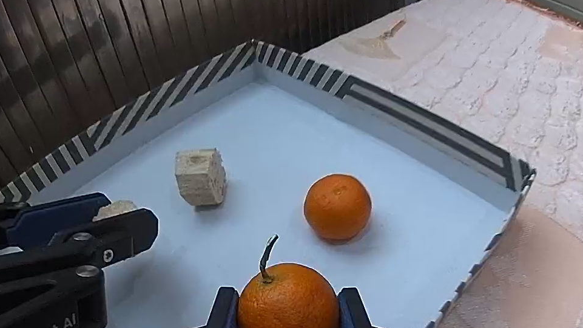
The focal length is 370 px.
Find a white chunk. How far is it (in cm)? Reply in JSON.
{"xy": [202, 183], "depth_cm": 19.2}
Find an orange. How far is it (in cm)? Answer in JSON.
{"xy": [336, 202], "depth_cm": 16.8}
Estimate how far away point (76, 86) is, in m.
0.324
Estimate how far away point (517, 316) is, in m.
0.142
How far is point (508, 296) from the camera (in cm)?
15.0
